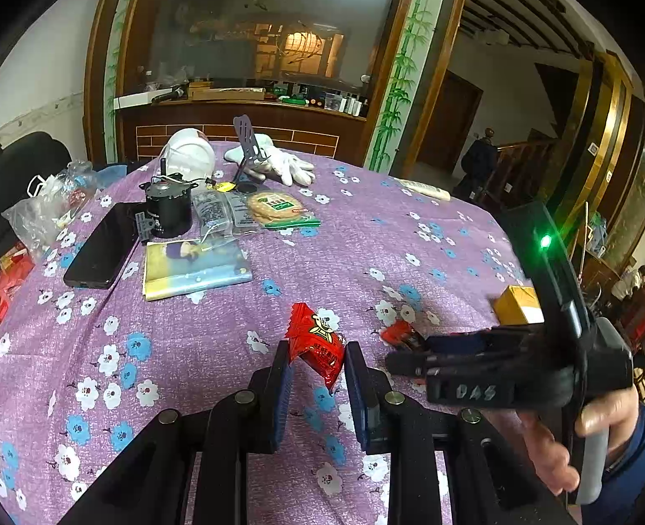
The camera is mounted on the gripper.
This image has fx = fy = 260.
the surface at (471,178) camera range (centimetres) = 273.2
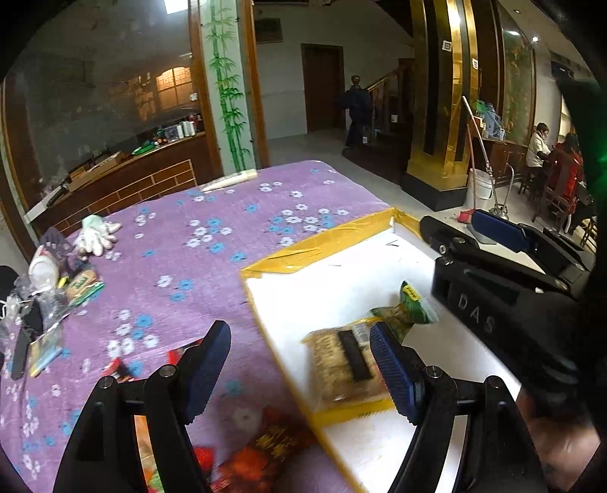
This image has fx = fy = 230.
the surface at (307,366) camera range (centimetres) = 20.1
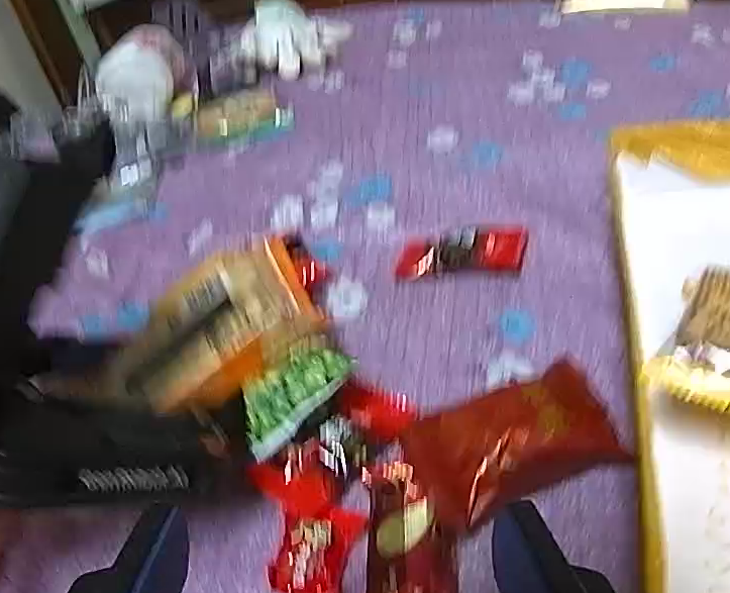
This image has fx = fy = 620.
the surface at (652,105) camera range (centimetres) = 40.5
